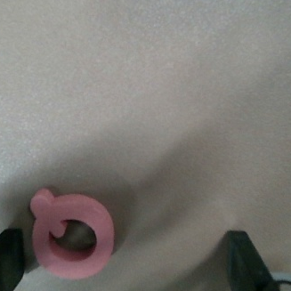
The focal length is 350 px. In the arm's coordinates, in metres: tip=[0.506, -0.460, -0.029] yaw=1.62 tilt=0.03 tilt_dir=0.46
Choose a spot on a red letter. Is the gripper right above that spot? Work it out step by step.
Red letter: at (72, 234)
Going straight down, the gripper lands at: (126, 247)
Error right in the picture: about -0.020 m
Error up in the picture: about 0.018 m
Picture right, in the arm's axes = (cos(yaw), sin(yaw)) = (cos(1.62), sin(1.62)) = (-0.049, 0.999)
Picture up, in the arm's axes = (-sin(yaw), cos(yaw)) = (-0.999, -0.049)
Move = error right * picture right + error up * picture up = -0.020 * (-0.049, 0.999) + 0.018 * (-0.999, -0.049) = (-0.017, -0.021) m
Goal = tip + move = (0.506, -0.460) + (-0.017, -0.021) = (0.489, -0.481) m
Distance to move = sqrt((-0.017)^2 + (-0.021)^2) = 0.027 m
Lined up (within 0.02 m)? 0.027 >= 0.02, so no
